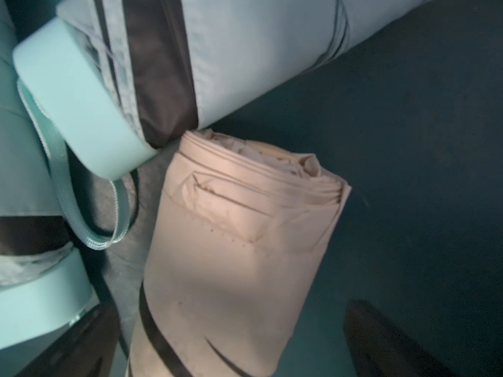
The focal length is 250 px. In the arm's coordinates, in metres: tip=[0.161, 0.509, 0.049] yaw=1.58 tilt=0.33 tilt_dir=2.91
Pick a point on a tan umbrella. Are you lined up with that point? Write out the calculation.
Tan umbrella: at (251, 206)
Where the gripper would land: (240, 325)
Error right in the image ≈ 0.000 m
Error up in the image ≈ 0.047 m
Image right, in the arm's axes = (cos(yaw), sin(yaw)) = (cos(1.58), sin(1.58)) = (-0.009, 1.000)
Image up, in the arm's axes = (-sin(yaw), cos(yaw)) = (-1.000, -0.009)
Move = error right × image right + error up × image up = 0.000 × (-0.009, 1.000) + 0.047 × (-1.000, -0.009) = (-0.047, 0.000) m
Goal = tip + move = (0.161, 0.509) + (-0.047, 0.000) = (0.114, 0.509) m
Length of the move = √((-0.047)² + 0.000²) = 0.047 m
Lined up (within 0.02 m)? 0.047 ≥ 0.02, so no
